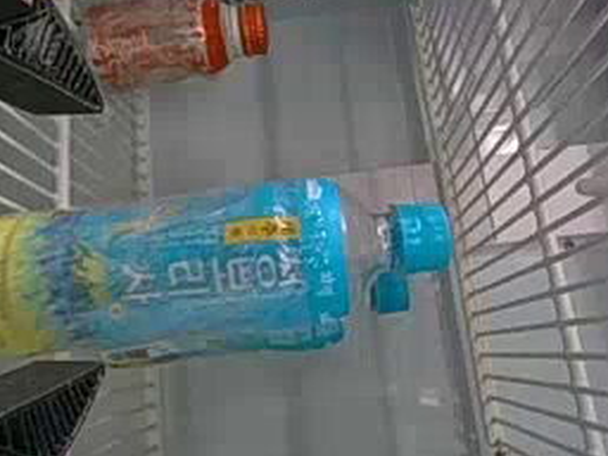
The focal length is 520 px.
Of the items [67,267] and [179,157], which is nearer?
[67,267]

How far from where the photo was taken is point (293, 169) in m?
0.51

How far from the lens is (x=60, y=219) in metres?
0.21

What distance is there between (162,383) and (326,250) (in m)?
0.32

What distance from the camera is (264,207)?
20.6cm

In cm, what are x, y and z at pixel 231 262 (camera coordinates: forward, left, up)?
(20.1, 2.9, -1.4)

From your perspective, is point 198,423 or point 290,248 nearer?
point 290,248

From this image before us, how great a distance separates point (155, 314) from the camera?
0.21 metres

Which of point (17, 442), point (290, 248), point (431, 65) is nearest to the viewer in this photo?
point (17, 442)

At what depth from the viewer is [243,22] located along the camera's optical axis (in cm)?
36.8

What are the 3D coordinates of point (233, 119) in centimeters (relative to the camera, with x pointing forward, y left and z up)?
(52.3, 7.2, 11.0)

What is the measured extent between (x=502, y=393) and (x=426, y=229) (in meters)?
0.29

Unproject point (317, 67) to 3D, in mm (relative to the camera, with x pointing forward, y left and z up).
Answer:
(530, -13, 164)

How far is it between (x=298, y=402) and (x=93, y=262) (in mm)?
307

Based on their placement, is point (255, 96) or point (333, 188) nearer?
point (333, 188)

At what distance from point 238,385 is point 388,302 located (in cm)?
19.9

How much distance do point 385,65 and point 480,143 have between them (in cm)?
18.7

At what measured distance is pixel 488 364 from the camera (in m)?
0.43

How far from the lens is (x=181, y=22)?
0.35 m

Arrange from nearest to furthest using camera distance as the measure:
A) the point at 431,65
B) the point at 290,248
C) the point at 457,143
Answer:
the point at 290,248
the point at 457,143
the point at 431,65

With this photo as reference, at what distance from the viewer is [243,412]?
1.513 ft

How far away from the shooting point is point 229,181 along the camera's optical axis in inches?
20.07

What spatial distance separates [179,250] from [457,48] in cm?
31.1
